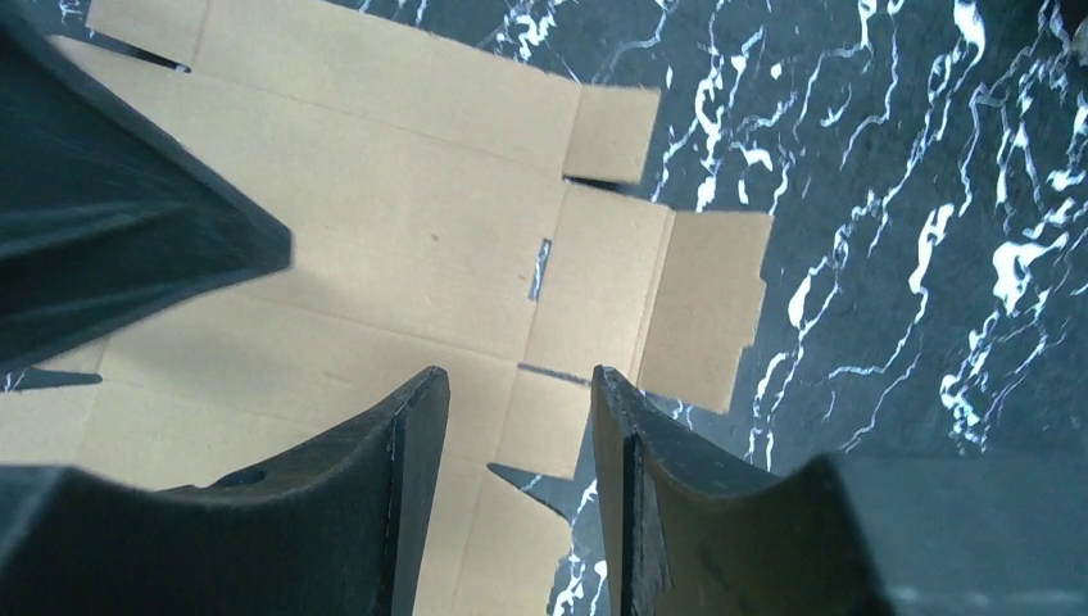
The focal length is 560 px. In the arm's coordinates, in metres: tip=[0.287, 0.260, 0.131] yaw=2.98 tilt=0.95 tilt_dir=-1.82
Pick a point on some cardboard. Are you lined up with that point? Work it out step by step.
Cardboard: pixel (402, 141)
Going straight down, the gripper lands at: (495, 367)
Error right in the image ≈ -0.044 m
Error up in the image ≈ 0.106 m
Image right, in the arm's axes = (cos(yaw), sin(yaw)) = (cos(2.98), sin(2.98)) = (-0.987, 0.161)
Image up, in the arm's axes = (-sin(yaw), cos(yaw)) = (-0.161, -0.987)
Move = error right × image right + error up × image up = -0.044 × (-0.987, 0.161) + 0.106 × (-0.161, -0.987) = (0.026, -0.112) m
Target = tip + move = (0.287, 0.260) + (0.026, -0.112) = (0.313, 0.148) m
Length of the move = √(0.026² + (-0.112)²) = 0.115 m
Lined up (within 0.02 m)? 0.115 ≥ 0.02, so no
